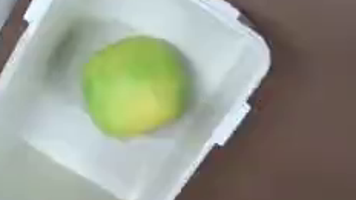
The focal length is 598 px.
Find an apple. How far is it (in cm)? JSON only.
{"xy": [135, 85], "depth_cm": 45.2}
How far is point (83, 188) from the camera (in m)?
0.53
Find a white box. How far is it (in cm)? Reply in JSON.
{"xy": [62, 196], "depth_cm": 50.7}
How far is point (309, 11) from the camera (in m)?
0.49
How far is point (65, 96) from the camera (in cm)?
52.0
